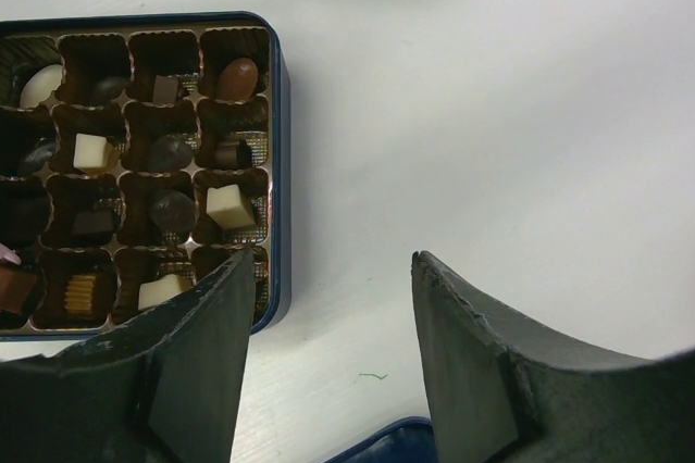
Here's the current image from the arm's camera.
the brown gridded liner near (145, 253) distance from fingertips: 164 mm
